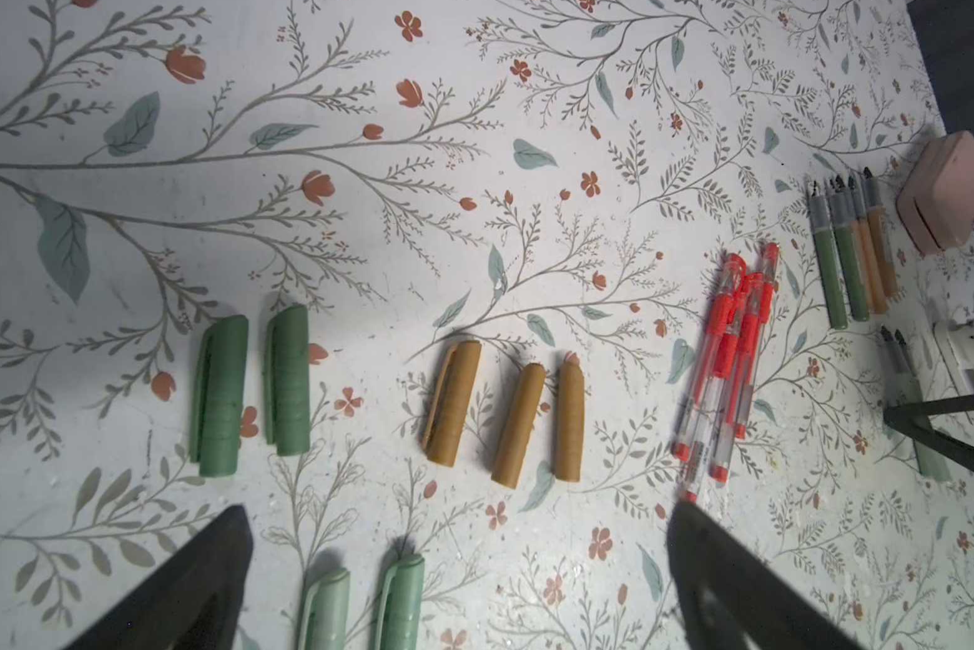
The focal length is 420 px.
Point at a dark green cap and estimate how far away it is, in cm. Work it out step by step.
Pixel: (225, 339)
Endpoints: (195, 393), (242, 397)
Size in the image = sqrt((242 - 195)^2 + (397 - 393)^2) = 47 px
Actual size: about 1.9 cm
Depth = focal length * actual size / size in the image = 420 * 1.9 / 47 = 17.0 cm
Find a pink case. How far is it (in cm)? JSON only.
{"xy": [941, 198], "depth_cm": 41.5}
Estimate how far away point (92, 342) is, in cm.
15.9
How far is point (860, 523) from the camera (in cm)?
32.6
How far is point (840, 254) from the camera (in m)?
0.374
